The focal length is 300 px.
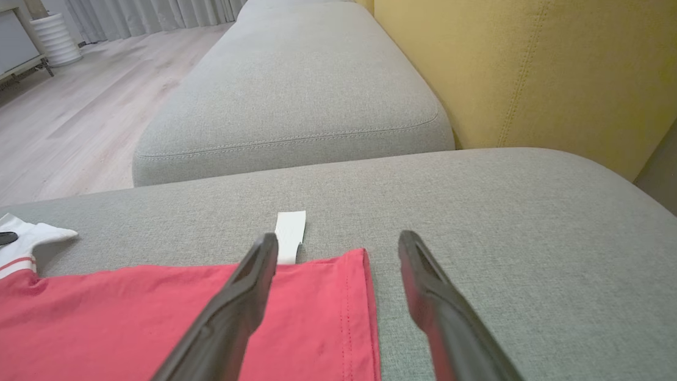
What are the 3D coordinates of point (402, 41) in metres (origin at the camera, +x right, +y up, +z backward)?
(0.177, 0.411, -0.872)

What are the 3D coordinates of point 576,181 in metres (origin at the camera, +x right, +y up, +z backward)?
(0.236, 0.009, -0.298)

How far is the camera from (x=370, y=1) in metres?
1.342

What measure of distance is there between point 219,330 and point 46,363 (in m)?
0.195

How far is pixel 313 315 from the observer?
182 mm

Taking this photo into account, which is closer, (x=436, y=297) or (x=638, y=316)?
(x=436, y=297)

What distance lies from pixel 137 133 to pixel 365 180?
54.29 inches

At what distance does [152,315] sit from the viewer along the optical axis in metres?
0.187

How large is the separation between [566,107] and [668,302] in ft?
1.035

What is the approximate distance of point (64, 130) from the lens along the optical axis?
1.428 m

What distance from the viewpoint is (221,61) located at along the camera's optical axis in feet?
2.387

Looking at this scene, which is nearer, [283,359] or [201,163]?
[283,359]

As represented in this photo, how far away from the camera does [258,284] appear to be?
0.083 metres

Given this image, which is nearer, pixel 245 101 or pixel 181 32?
pixel 245 101

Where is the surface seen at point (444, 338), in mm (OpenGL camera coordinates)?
(25, -34, -67)

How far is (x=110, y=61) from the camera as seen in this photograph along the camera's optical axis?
2.411 metres

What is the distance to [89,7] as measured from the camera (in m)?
2.943

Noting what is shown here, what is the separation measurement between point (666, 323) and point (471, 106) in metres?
0.400

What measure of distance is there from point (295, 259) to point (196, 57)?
95.19 inches

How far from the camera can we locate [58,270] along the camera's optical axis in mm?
232

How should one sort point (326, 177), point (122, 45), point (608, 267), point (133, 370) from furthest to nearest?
point (122, 45), point (326, 177), point (608, 267), point (133, 370)

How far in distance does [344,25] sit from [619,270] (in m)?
0.880

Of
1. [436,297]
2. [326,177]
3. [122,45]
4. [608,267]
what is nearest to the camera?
[436,297]
